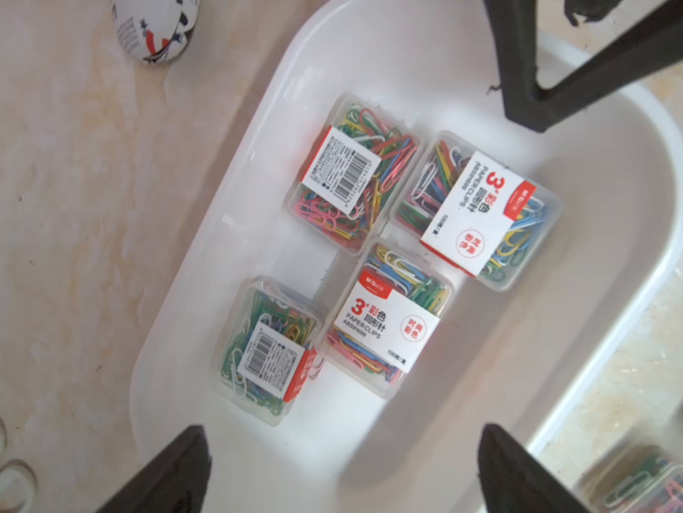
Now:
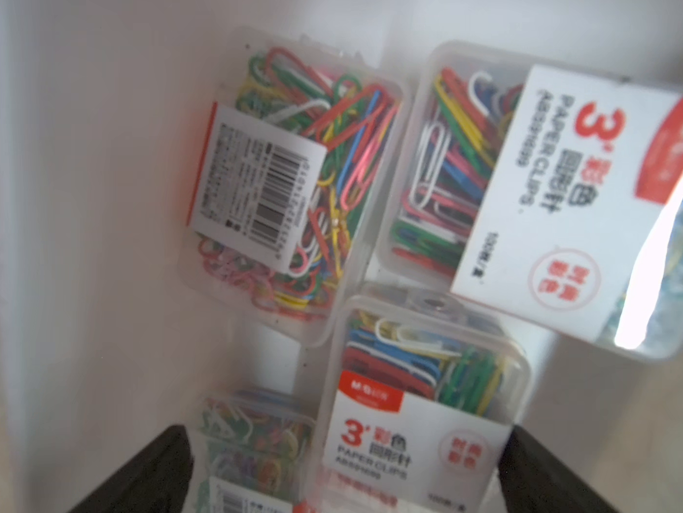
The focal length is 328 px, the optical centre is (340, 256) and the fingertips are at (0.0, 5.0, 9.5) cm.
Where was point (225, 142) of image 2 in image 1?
[331, 145]
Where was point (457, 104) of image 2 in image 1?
[443, 157]
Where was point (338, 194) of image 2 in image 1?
[380, 183]
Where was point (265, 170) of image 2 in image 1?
[349, 162]
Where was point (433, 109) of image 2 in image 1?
[432, 157]
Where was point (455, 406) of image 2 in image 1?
[416, 302]
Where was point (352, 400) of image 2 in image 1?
[364, 288]
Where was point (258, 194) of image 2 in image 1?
[343, 173]
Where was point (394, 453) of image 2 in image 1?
[377, 322]
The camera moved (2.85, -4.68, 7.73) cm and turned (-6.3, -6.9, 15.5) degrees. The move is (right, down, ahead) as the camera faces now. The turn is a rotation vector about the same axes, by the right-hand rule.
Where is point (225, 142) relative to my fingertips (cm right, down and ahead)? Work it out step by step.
In image 1: (331, 145)
Lens distortion: small
With the camera's turn undone = (331, 145) rotated by (6.3, 6.9, -15.5) degrees = (335, 105)
Disparity in x = 335 - 225 = 110 px
Pixels from centre = 335 - 340 = -5 px
Depth = (focal length * move right - pixels from centre * move ahead) / disparity = (328 * 2.85 - (-5) * 7.73) / 110 = (934.8 - (-38.65)) / 110 = 973.45 / 110 = 8.8 cm
Right of the camera ≈ -3.1 cm
Down from the camera ≈ -2.9 cm
From the fingertips = (right, down, depth) - fingertips = (-3.1, -2.9, 8.8) - (0.0, 5.0, 9.5) = (-3.1, -7.9, -0.7) cm
Between the fingers? no
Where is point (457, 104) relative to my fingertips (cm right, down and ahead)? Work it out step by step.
In image 1: (443, 157)
Lens distortion: small, but non-square pixels can throw off triangulation
Depth ≈ 7.6 cm
Right of the camera ≈ 2.7 cm
Down from the camera ≈ -3.3 cm
From the fingertips = (right, down, depth) - fingertips = (2.7, -3.3, 7.6) - (0.0, 5.0, 9.5) = (2.7, -8.3, -1.9) cm
Between the fingers? no
